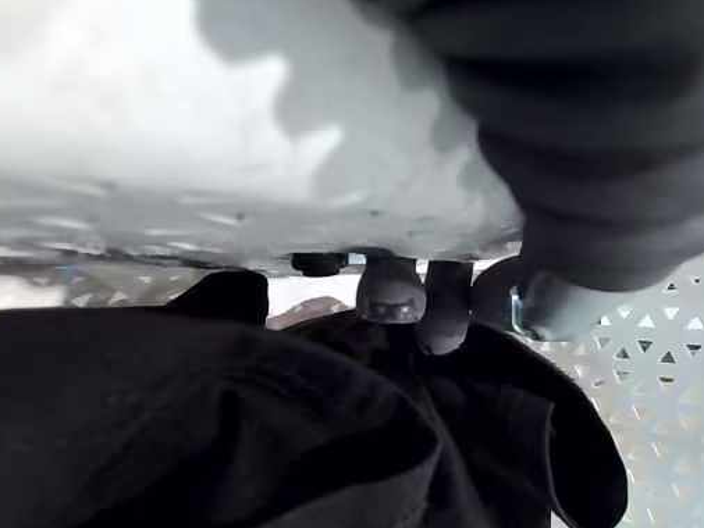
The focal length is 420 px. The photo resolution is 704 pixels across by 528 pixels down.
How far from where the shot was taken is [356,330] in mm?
139

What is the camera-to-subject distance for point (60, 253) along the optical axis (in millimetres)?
92

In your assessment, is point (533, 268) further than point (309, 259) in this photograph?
No

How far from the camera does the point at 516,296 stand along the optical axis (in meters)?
0.09

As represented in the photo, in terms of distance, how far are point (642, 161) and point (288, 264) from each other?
0.09 metres

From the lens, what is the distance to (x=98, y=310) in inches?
2.97

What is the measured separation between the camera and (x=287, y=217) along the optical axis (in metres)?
0.07

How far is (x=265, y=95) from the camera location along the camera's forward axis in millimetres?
52

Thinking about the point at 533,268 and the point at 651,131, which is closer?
the point at 651,131

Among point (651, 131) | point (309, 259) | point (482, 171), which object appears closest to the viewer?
point (651, 131)

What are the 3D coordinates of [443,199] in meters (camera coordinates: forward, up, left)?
(0.072, 0.011, -0.016)

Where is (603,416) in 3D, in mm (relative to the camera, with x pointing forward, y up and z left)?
(183, -70, -116)

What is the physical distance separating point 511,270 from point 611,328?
119mm

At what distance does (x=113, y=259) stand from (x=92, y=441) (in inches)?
1.85

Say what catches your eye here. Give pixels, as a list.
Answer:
- black cloth [201, 439]

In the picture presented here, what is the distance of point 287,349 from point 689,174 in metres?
0.07

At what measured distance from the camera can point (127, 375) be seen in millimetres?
71

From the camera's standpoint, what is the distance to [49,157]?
0.05m
